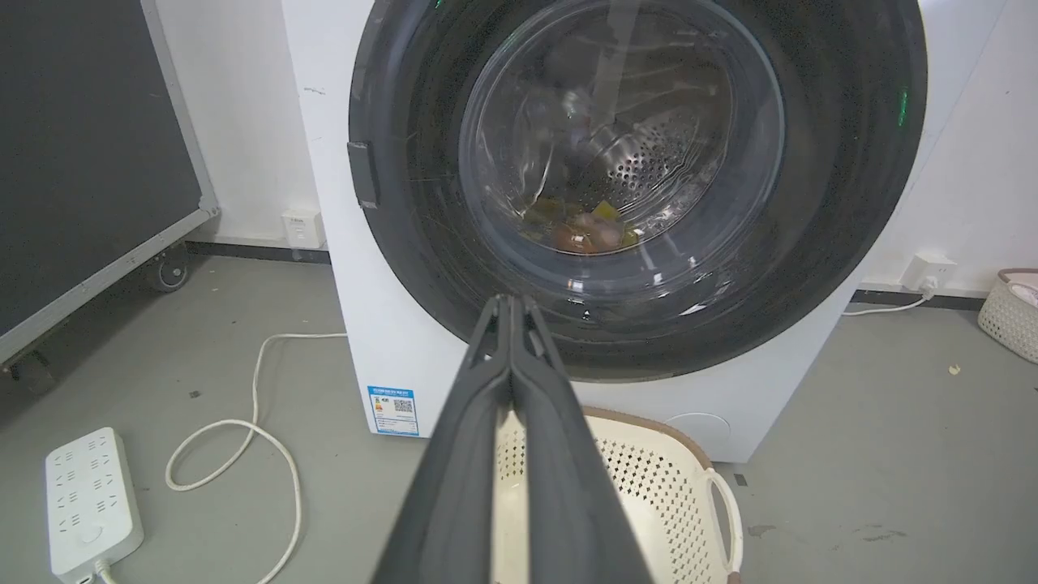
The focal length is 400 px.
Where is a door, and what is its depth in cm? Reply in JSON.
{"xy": [819, 268], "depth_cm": 38.2}
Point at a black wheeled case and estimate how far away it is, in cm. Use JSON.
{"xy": [90, 154], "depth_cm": 72.4}
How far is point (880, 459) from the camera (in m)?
0.674
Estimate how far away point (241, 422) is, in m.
0.684
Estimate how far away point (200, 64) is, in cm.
87.3
